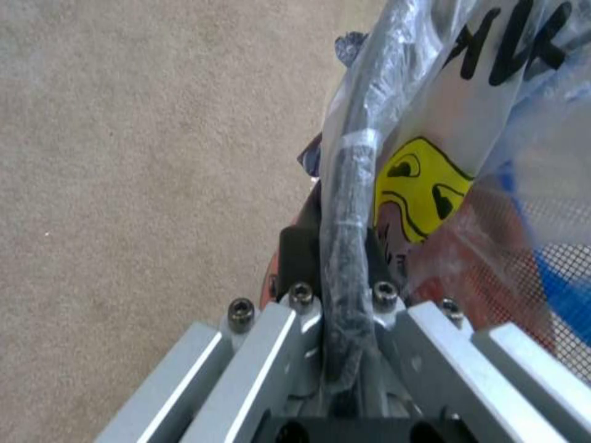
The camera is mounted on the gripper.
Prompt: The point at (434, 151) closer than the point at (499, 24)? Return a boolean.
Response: False

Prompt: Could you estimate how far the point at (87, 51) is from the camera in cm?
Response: 48.2

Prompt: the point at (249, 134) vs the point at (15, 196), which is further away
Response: point at (249, 134)

